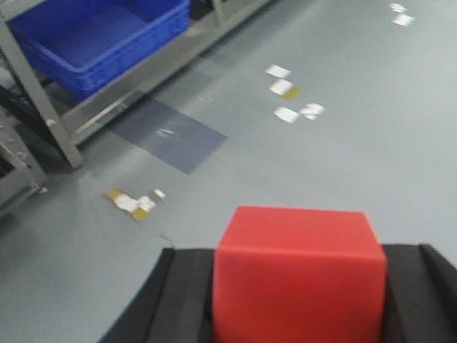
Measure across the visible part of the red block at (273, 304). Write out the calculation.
Actual span ≈ 3.5 cm
Opposite edges: (213, 304), (382, 304)
Apparent span = 382 - 213 = 169 px
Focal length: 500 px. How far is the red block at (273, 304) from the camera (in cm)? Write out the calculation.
Distance from the camera = focal length × actual span / apparent span = 500 × 3.5 / 169 = 10.4 cm
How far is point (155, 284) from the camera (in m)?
0.104
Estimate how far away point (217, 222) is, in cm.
130.7
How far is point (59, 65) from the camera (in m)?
1.325
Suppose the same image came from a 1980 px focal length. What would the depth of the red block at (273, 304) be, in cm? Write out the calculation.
Distance from the camera = focal length × actual span / apparent span = 1980 × 3.5 / 169 = 41.0 cm
